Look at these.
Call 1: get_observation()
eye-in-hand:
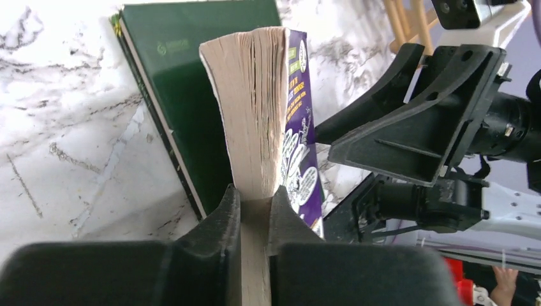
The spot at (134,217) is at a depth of 16.4 centimeters.
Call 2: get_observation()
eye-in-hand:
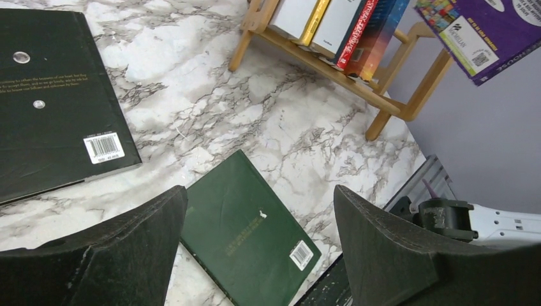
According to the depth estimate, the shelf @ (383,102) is 54.1 centimeters from the camera.
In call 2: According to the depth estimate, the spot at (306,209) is 47.5 centimeters from the camera.
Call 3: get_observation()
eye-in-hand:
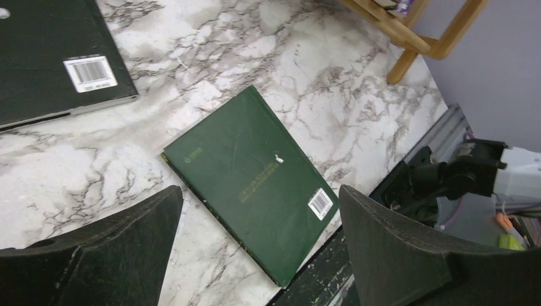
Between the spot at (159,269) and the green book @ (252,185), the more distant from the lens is the green book @ (252,185).
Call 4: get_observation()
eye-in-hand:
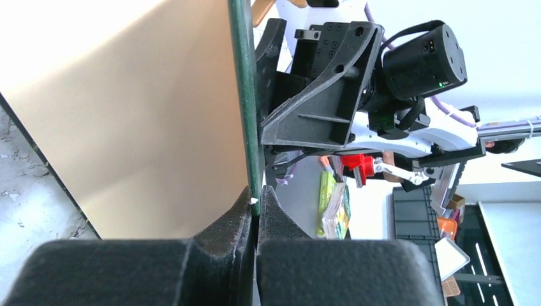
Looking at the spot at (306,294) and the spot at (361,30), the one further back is the spot at (361,30).
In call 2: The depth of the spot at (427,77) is 53.3 centimeters.
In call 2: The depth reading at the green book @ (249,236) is 38.8 centimeters.
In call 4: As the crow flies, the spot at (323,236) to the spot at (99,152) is 63.1 centimeters.
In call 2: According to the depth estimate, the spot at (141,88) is 38.7 centimeters from the camera.
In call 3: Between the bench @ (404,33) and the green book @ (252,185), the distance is 36.9 centimeters.
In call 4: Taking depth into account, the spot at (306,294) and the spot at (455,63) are 30.8 centimeters apart.
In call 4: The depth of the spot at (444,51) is 25.0 centimeters.
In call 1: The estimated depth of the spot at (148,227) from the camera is 17.1 centimeters.
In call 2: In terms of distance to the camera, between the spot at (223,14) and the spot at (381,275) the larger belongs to the spot at (223,14).
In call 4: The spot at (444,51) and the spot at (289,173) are 39.1 centimeters apart.
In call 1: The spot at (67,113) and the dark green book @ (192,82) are 7.1 centimeters apart.
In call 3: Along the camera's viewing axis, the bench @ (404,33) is 46.2 centimeters out.
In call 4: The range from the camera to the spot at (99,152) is 23.1 centimeters.
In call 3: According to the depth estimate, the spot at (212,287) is 30.2 centimeters from the camera.
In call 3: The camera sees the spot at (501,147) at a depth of 41.5 centimeters.
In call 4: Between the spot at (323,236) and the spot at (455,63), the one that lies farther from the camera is the spot at (323,236).
